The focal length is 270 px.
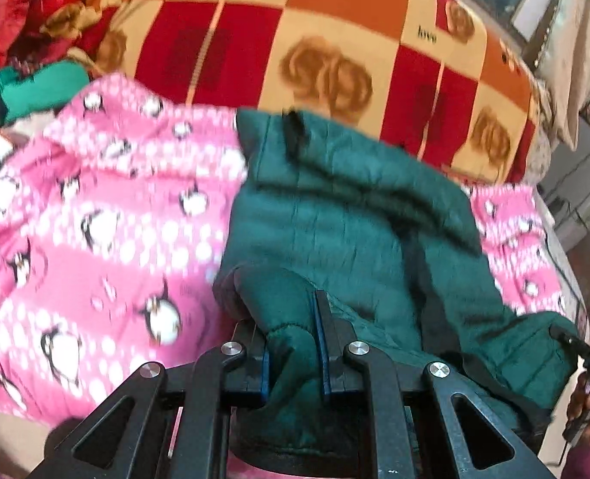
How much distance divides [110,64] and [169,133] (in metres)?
0.267

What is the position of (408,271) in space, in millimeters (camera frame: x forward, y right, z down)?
(310, 143, 41)

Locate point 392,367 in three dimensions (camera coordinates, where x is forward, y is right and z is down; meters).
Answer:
(0.071, 0.030, 0.039)

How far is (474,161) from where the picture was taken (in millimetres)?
596

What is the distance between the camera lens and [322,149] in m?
0.318

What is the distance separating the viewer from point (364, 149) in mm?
375

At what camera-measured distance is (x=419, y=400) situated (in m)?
0.065

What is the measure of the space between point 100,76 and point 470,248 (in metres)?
0.760

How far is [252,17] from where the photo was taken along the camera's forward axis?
39.5cm

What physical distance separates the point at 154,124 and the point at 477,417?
494mm

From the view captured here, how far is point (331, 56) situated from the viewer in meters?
0.446

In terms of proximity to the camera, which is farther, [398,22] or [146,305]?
[398,22]

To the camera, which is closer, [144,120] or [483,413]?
[483,413]

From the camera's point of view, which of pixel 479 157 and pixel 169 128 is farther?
pixel 479 157

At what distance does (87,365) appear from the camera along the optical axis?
0.160 meters

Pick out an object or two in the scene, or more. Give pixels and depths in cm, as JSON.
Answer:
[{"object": "dark green quilted jacket", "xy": [352, 230], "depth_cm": 31.5}, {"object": "pink penguin blanket", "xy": [93, 230], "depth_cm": 22.7}]

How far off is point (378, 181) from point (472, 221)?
9.65 inches

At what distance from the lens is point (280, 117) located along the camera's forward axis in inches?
14.88
